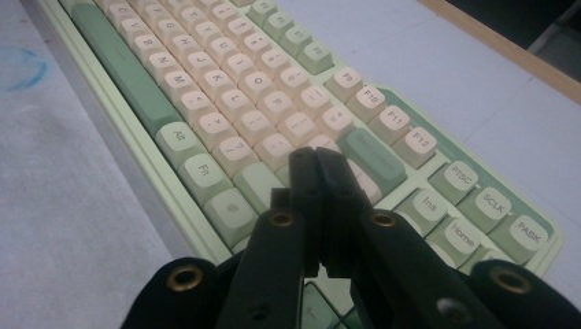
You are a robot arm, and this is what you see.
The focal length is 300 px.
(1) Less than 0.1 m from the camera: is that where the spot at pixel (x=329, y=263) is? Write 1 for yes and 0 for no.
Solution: 1
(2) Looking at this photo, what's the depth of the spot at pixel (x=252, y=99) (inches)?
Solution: 6.7 in
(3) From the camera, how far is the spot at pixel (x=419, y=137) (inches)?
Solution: 6.3 in
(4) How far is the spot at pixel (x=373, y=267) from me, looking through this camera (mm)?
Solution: 63 mm
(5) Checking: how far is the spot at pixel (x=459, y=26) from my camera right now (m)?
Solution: 0.364 m
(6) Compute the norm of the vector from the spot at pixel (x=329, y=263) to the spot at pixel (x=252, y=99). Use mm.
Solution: 117 mm
